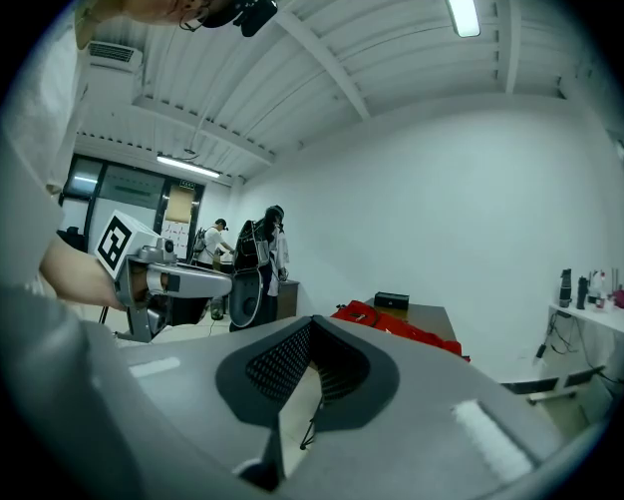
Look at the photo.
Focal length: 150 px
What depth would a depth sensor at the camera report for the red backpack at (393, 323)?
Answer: 1.5 ft
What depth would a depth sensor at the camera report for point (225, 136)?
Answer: 6.6 ft
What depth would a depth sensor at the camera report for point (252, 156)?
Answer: 8.3 ft
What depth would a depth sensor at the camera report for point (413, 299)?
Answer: 3.3 ft
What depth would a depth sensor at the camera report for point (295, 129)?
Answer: 6.5 ft
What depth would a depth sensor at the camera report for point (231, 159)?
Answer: 9.6 ft
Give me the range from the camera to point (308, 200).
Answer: 6.3 ft
